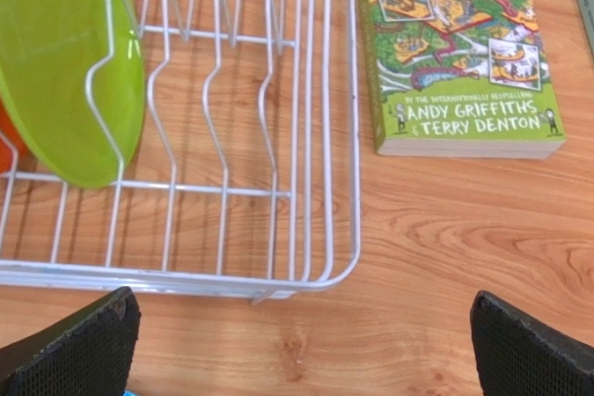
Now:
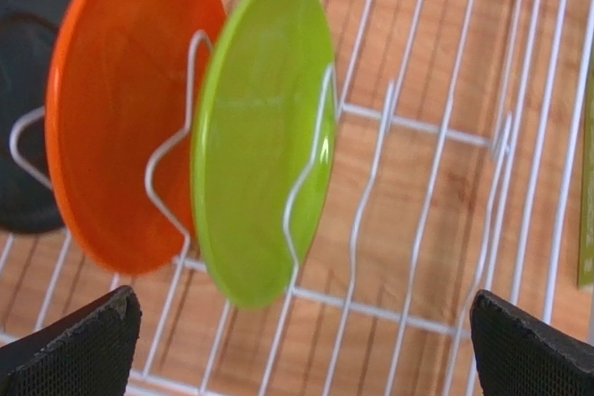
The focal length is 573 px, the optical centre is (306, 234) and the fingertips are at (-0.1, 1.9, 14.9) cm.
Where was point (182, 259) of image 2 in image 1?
[14, 170]
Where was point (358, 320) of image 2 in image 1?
[193, 203]
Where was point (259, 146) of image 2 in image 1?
[62, 56]
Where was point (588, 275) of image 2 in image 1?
[380, 137]
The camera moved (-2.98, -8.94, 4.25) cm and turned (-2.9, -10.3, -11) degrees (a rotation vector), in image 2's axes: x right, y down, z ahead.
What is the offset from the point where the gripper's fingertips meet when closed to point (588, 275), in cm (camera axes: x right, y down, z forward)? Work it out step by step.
Match in image 1: (380, 137)
Lens distortion: small
Without the rotation = (380, 137) rotated by (2.9, 10.3, 11) degrees = (510, 129)
Disparity in y = 129 - 275 = -146 px
Pixels from centre = 129 - 234 = -105 px
Depth = (focal length * move down - pixels from centre * move ahead) / disparity = (573 * (-8.94) - (-105) * 4.25) / (-146) = (-5122.62 - (-446.25)) / (-146) = -4676.37 / (-146) = 32.0 cm
Right of the camera ~ 15.9 cm
Down from the camera ~ 2.3 cm
Offset = (right, down, depth) - fingertips = (15.9, 2.3, 32.0) - (-0.1, 1.9, 14.9) = (16.0, 0.4, 17.1) cm
Would the fingertips close on that exact spot? no
